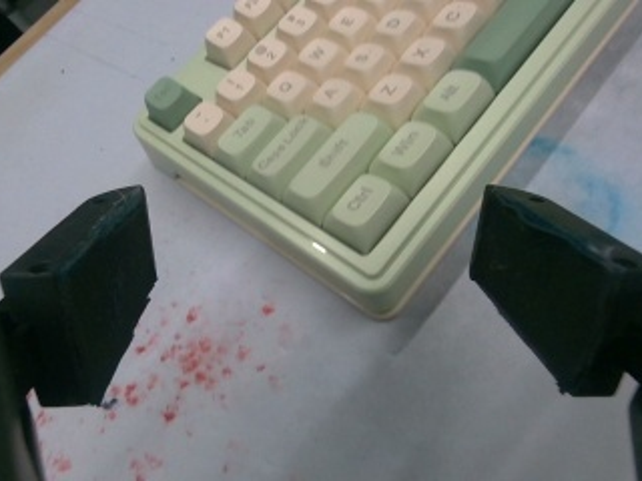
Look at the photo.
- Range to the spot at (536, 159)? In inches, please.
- ~6.1 in
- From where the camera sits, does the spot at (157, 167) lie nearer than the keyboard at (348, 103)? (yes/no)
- no
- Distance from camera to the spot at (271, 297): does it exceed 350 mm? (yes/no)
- no
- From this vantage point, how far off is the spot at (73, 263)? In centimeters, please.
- ~6.9 cm
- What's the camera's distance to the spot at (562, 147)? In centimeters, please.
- ~15.3 cm
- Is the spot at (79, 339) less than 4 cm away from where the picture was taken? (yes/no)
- no
